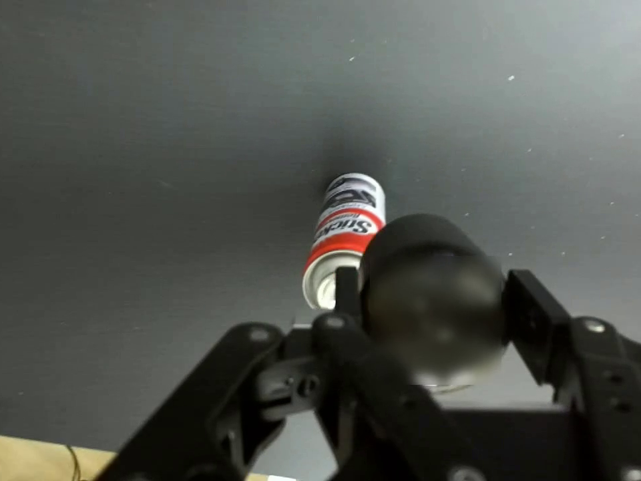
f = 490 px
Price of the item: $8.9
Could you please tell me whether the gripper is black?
Yes, it is black.
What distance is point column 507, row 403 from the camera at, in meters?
0.504
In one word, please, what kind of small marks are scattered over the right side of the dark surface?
Specks
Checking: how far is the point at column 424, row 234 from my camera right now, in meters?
0.165
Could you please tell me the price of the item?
The price of the item is $8.9.
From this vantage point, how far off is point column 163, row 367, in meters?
0.531
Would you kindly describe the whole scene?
A black gripper reaches in from the bottom of the view, with a dark, rounded object between its jaws. Just beyond it, a small white and red cylinder with printed lettering rests on a dark grey surface. A bit of light tan surface shows in the bottom left corner.
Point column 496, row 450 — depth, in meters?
0.084
